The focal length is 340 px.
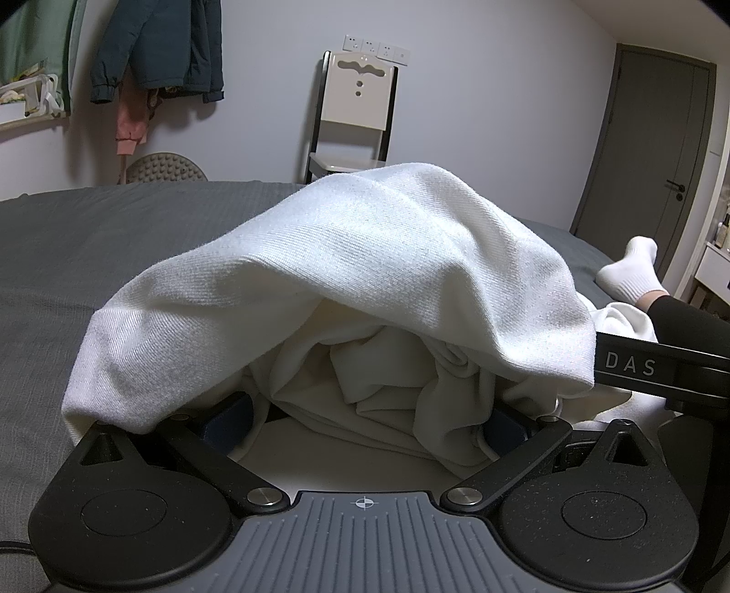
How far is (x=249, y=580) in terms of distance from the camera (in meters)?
0.041

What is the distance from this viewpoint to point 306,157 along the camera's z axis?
4.736 ft

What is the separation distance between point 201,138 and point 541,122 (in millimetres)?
1867

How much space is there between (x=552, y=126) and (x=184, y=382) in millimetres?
2298

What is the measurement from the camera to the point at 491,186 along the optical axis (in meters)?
1.767

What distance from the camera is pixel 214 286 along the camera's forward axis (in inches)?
3.06

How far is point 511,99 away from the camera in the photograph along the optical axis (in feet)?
4.905

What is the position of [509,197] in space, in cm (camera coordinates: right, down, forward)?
(87.7, -71.7, 184.0)

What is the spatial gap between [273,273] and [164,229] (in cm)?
31.7

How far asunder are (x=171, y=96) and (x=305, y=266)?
57.38 inches

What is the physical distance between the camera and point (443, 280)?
0.085 m

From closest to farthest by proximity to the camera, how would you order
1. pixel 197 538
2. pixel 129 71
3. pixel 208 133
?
1. pixel 197 538
2. pixel 129 71
3. pixel 208 133

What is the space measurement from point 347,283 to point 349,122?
1.527m

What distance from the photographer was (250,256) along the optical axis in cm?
7.6

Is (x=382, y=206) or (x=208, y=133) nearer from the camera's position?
(x=382, y=206)

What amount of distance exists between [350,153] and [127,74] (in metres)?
1.049

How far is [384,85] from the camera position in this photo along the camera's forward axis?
1.314m

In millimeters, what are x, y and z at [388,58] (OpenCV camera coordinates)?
(112, -1226, 1272)

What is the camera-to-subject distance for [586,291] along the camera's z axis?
39.7 centimetres

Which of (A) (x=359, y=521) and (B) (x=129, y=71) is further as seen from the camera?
(B) (x=129, y=71)

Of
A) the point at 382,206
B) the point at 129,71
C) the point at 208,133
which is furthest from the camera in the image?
the point at 208,133

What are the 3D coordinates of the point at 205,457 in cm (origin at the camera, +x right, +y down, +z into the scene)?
(-4.0, 3.5, 7.3)

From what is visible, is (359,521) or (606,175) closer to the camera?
(359,521)
